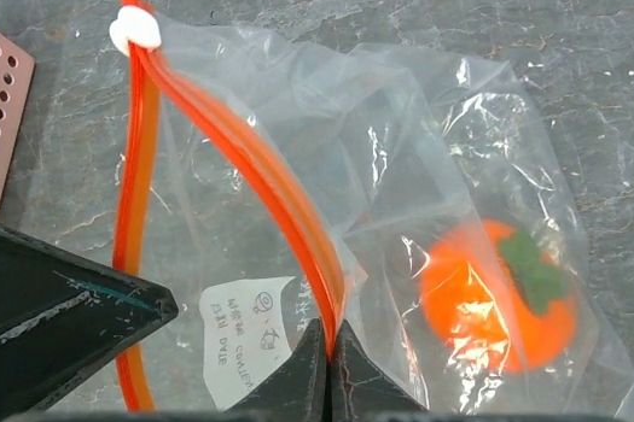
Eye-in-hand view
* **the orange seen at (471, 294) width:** 97 mm
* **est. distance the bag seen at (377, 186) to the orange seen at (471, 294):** 95 mm
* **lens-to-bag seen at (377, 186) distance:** 316 mm
